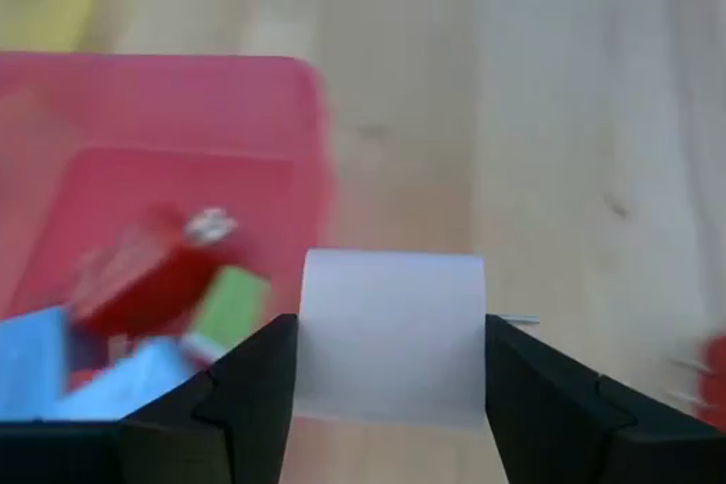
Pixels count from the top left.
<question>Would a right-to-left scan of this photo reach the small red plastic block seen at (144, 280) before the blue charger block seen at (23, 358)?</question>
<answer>Yes.</answer>
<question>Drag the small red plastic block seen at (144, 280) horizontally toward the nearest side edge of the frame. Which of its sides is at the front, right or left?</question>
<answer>Left.</answer>
